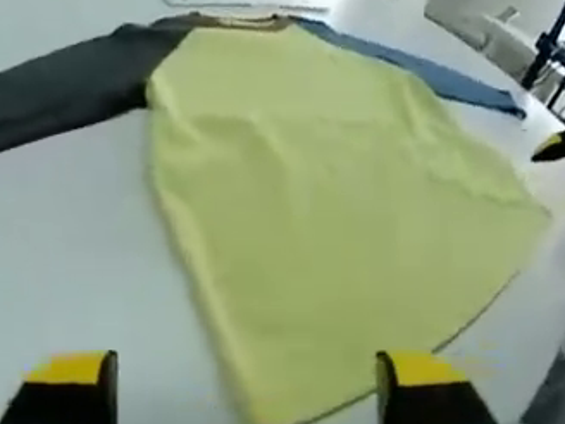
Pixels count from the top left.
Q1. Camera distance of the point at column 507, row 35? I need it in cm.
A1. Looks like 179.2 centimeters.

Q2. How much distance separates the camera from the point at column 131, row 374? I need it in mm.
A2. Around 141 millimeters.

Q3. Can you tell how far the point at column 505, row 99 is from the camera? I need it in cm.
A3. It's roughly 54.1 centimeters from the lens.

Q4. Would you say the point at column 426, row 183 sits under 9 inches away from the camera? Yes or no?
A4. no

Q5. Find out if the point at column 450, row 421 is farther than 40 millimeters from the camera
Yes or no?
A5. yes

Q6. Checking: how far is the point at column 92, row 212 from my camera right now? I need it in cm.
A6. Close to 18.9 centimeters.

